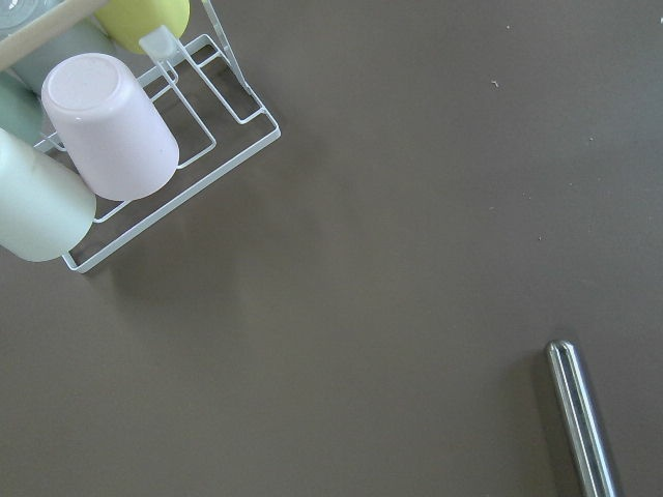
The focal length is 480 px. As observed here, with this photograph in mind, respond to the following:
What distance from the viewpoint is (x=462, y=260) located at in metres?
0.422

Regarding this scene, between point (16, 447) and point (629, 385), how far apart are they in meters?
0.516

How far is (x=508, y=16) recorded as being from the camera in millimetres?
474

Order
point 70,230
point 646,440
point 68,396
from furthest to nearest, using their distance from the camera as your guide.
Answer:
point 68,396 > point 646,440 > point 70,230

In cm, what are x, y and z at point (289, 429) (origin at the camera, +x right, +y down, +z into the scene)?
(-3.5, 14.7, 39.9)

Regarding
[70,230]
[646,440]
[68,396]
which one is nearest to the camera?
[70,230]

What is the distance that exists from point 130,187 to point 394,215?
22.0 centimetres

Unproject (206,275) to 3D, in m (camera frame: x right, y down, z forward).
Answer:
(-0.113, 0.022, 0.433)

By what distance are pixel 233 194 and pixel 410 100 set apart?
0.190 metres

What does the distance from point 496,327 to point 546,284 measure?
5.8 cm

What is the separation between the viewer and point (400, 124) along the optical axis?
455 millimetres

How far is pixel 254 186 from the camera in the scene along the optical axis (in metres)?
0.450

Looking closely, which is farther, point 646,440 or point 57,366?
point 57,366

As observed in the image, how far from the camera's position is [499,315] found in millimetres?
410

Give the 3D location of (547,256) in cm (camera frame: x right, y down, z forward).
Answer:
(18.7, 0.4, 41.8)

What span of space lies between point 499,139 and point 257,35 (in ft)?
0.854

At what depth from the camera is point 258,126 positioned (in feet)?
1.515

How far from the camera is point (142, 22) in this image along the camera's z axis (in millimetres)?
371

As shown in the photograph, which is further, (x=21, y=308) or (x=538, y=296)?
(x=21, y=308)

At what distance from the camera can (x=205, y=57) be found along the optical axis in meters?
0.483

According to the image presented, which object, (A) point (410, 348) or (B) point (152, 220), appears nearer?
(A) point (410, 348)

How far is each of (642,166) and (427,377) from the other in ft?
0.891

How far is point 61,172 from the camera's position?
1.129 ft
